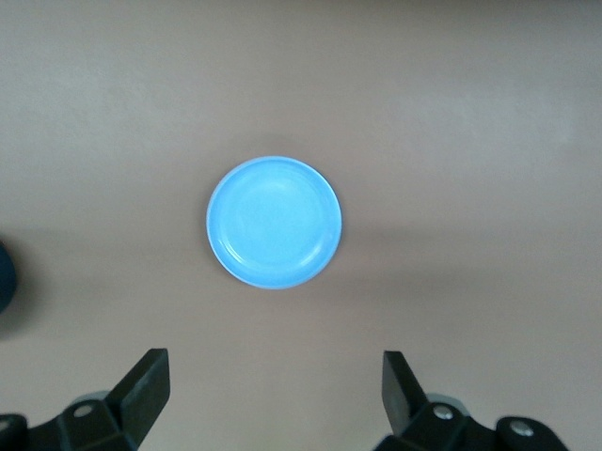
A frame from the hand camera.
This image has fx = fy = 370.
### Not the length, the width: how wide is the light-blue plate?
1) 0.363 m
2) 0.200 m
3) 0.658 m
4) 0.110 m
2) 0.200 m

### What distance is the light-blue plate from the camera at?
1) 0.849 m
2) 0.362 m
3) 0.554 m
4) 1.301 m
3) 0.554 m

